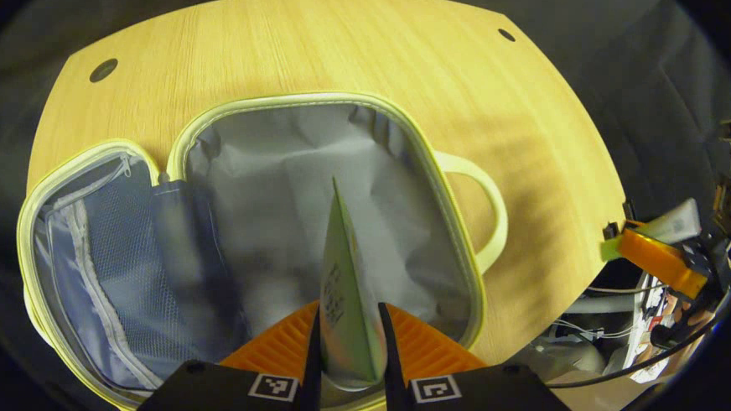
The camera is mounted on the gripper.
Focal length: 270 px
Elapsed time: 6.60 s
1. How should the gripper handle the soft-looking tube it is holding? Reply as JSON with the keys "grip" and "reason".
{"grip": "gentle but steady", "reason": "squeezing too hard could deform the tube or force out its contents"}
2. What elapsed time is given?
The elapsed time is 6.60 s.
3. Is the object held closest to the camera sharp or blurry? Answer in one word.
Blurry
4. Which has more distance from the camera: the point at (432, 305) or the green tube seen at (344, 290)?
point at (432, 305)
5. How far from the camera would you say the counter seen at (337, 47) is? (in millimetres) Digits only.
335
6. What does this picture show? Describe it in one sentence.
A gripper with orange fingers holds a pale green tube over an open grey-lined case with yellow trim on a light wooden tabletop.
